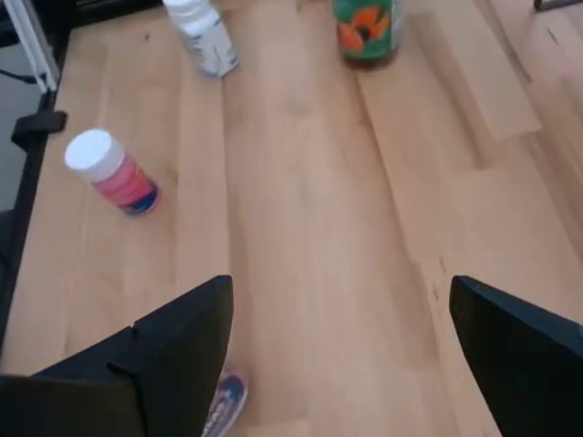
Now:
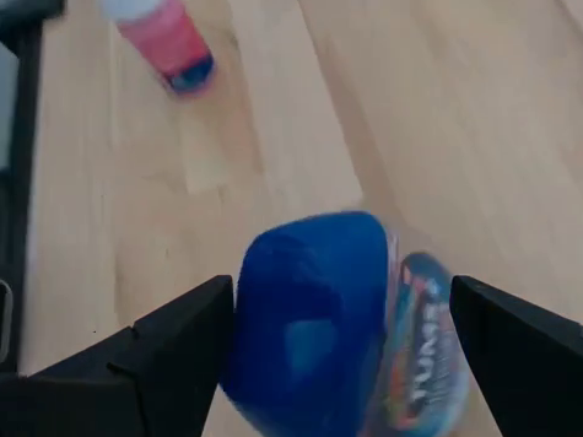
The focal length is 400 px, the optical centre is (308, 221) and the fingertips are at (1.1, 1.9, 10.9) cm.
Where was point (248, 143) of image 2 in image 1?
[169, 259]
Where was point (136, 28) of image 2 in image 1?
[104, 183]
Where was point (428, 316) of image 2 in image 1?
[216, 409]
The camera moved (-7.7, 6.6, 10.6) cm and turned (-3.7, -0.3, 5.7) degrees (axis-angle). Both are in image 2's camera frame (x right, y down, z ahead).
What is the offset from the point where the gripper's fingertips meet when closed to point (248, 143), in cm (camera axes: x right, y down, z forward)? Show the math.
Match in image 1: (169, 259)
Lens distortion: small
Corrected for the turn = (169, 259) rotated by (3.7, 0.3, -5.7) degrees = (175, 246)
Shift in y = 246 − 143 = 103 px
Pixels from centre = 246 − 221 = 25 px
Depth = (focal length × move down − pixels from centre × move ahead) / shift = (400 × 6.6 − 25 × 10.6) / 103 = (2640 − 265) / 103 = 2375 / 103 = 23.1 cm
Right of the camera = (x − centre x) × depth / focal length = (248 − 308) × 23.1 / 400 = -3.5 cm
Down from the camera = (y − centre y) × depth / focal length = (143 − 221) × 23.1 / 400 = -4.5 cm
From the fingertips = (right, down, depth) − fingertips = (-3.5, -4.5, 23.1) − (1.1, 1.9, 10.9) = (-4.6, -6.4, 12.2) cm
Would closing now pinch that exact spot? no
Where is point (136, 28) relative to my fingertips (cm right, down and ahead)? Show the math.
Match in image 1: (104, 183)
Lens distortion: small
Corrected for the turn = (104, 183) rotated by (3.7, 0.3, -5.7) degrees = (101, 177)
Shift in y = 177 − 28 = 149 px
Pixels from centre = 177 − 221 = -44 px
Depth = (focal length × move down − pixels from centre × move ahead) / shift = (400 × 6.6 − (-44) × 10.6) / 149 = (2640 − (-466.4)) / 149 = 3106.4 / 149 = 20.8 cm
Right of the camera = (x − centre x) × depth / focal length = (136 − 308) × 20.8 / 400 = -8.9 cm
Down from the camera = (y − centre y) × depth / focal length = (28 − 221) × 20.8 / 400 = -10.0 cm
From the fingertips = (right, down, depth) − fingertips = (-8.9, -10.0, 20.8) − (1.1, 1.9, 10.9) = (-10.0, -11.9, 9.9) cm
Would closing now pinch that exact spot? no
